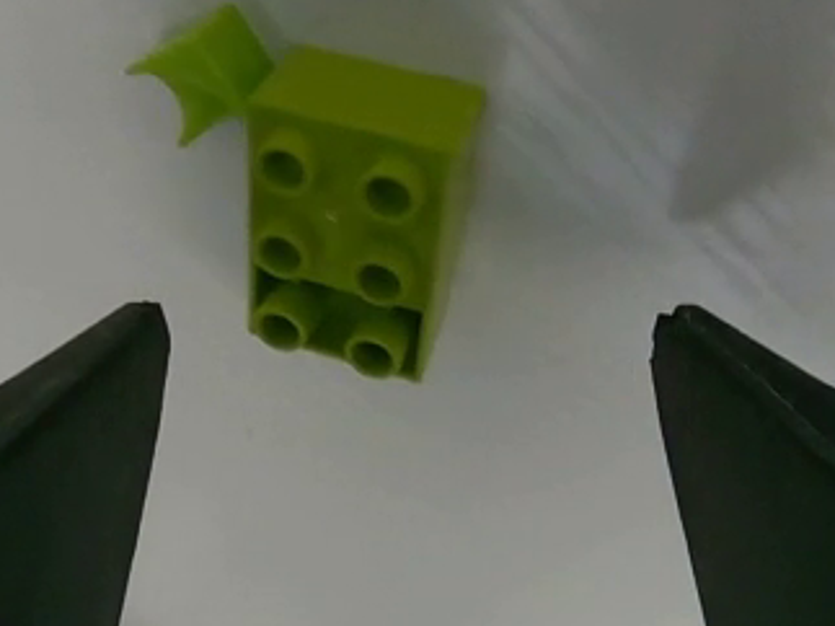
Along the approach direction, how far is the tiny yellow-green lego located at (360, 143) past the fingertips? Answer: 0.017 meters
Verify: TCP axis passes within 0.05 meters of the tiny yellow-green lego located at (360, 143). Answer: yes
